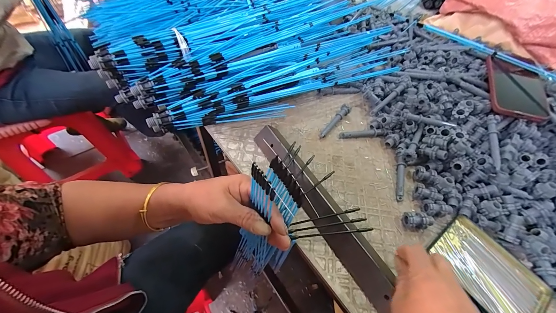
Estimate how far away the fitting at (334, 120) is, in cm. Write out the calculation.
Edges: (349, 106), (319, 137)
True size ≈ 8.1 cm
Size in the image = √((349 − 319)² + (137 − 106)²) = 43 px
Focal length ≈ 230 px
Distance = focal length × true size ÷ size in the image = 230 × 8.1 ÷ 43 = 43.3 cm
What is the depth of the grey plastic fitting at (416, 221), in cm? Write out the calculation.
Edges: (401, 219), (434, 221)
True size ≈ 4.6 cm
Size in the image = √((434 − 401)² + (221 − 219)²) = 33 px
Distance = focal length × true size ÷ size in the image = 230 × 4.6 ÷ 33 = 32.1 cm
